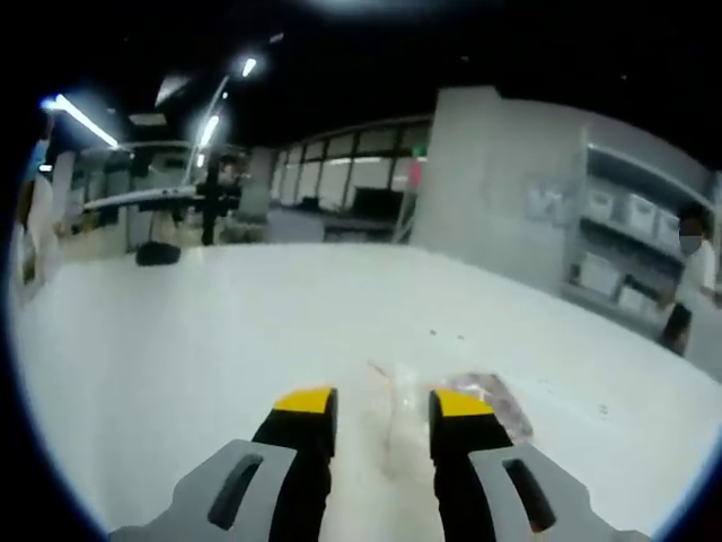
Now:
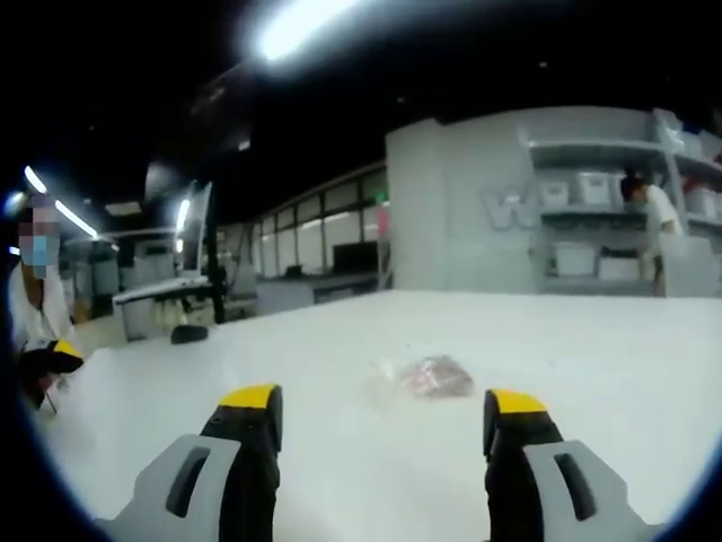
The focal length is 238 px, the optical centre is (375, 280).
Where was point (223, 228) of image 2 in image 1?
[247, 149]
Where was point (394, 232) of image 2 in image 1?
[424, 188]
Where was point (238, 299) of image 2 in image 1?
[245, 222]
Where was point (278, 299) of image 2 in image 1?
[287, 228]
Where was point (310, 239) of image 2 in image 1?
[335, 176]
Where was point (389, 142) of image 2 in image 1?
[442, 99]
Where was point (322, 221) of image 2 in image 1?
[351, 161]
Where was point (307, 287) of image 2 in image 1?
[319, 222]
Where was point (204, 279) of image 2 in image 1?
[191, 190]
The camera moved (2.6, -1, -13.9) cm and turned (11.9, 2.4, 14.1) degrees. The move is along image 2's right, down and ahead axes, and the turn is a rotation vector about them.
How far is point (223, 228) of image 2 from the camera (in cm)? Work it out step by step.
Match in image 1: (247, 149)
Lens distortion: too large to triangulate
Depth ≈ 450.7 cm
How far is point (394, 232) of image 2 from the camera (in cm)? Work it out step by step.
Match in image 1: (424, 188)
Lens distortion: small
Corrected for the turn = (424, 188) rotated by (-11.9, -2.4, -14.1) degrees = (395, 234)
Parallax in y = 234 - 232 = 2 px, too small to triangulate
Depth ≈ 348.7 cm
